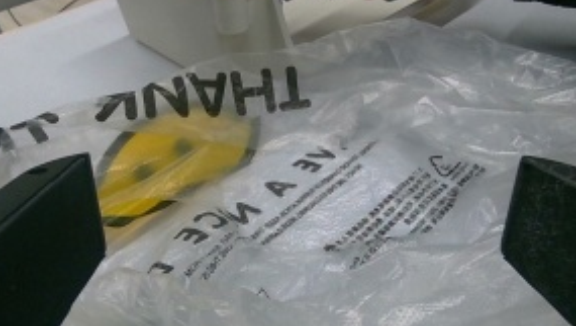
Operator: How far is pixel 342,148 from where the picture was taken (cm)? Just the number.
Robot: 25.9
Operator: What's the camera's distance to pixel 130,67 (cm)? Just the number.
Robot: 35.1
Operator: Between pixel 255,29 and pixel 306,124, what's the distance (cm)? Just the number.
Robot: 6.5
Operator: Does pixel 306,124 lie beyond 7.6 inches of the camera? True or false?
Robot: True
